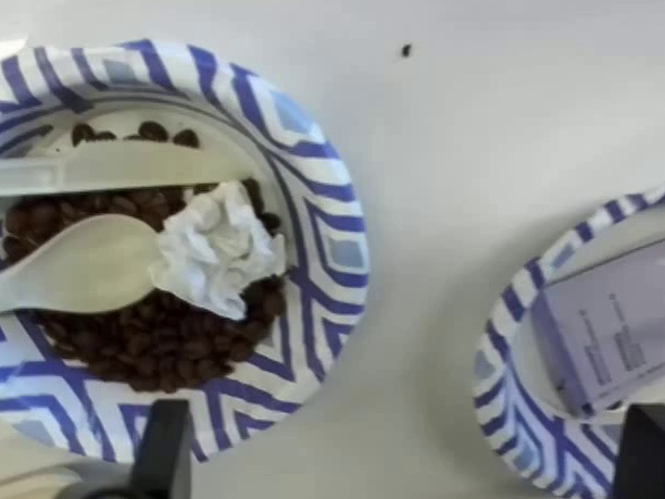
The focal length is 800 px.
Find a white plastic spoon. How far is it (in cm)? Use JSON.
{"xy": [95, 269], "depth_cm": 27.9}
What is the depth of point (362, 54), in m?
0.264
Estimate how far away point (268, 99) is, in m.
0.233
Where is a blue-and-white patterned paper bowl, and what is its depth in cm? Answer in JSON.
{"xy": [328, 224], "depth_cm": 25.6}
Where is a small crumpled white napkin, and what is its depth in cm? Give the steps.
Location: (216, 247)
Opposite edges: (179, 298), (254, 212)
Size in the image = sqrt((254 - 179)^2 + (298 - 212)^2) = 114 px
Physical size: about 4.0 cm
Depth = focal length * physical size / size in the image = 800 * 4.0 / 114 = 28.1 cm
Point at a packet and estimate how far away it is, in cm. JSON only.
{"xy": [637, 317], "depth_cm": 31.9}
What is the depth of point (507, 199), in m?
0.294
